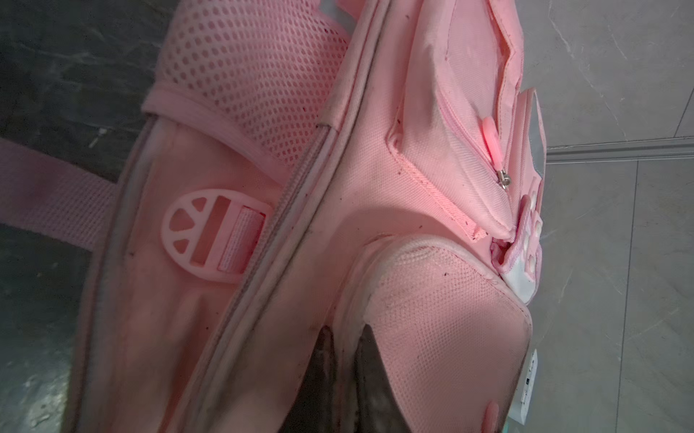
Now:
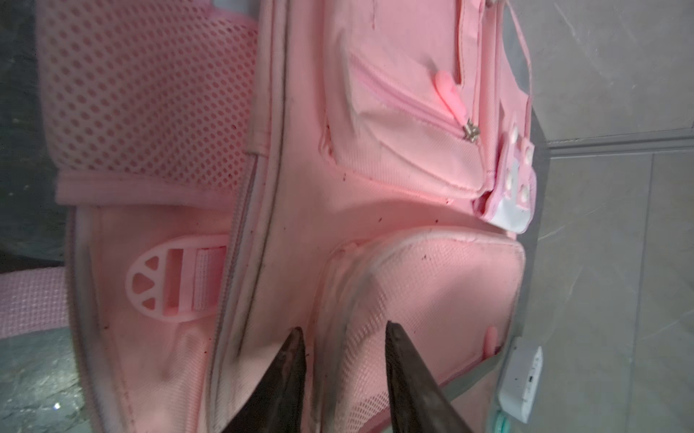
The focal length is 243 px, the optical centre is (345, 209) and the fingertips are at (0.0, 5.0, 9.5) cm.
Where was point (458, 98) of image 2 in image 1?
[498, 145]
